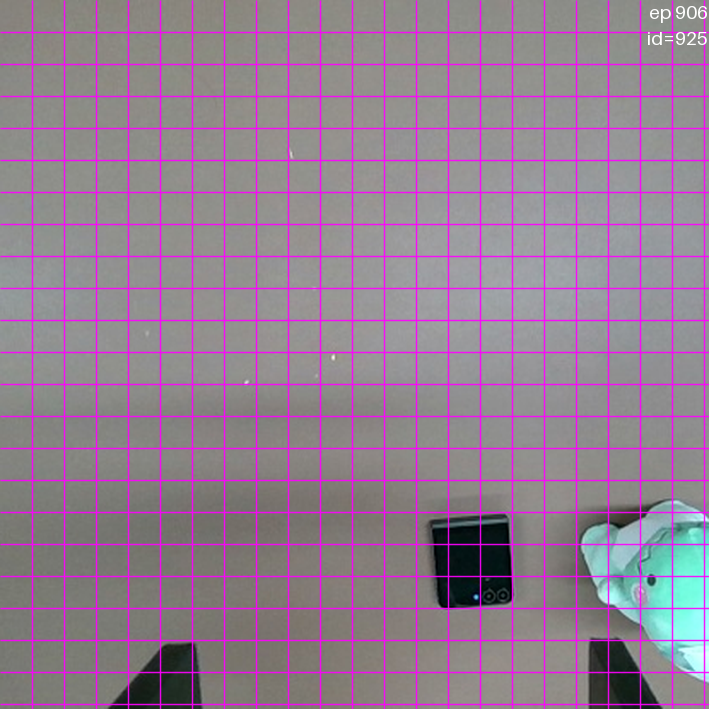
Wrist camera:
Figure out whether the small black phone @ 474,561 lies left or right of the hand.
right
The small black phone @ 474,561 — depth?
23.8 inches
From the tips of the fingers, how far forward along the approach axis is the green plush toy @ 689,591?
10.6 inches
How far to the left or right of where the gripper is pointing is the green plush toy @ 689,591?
right by 7.2 inches
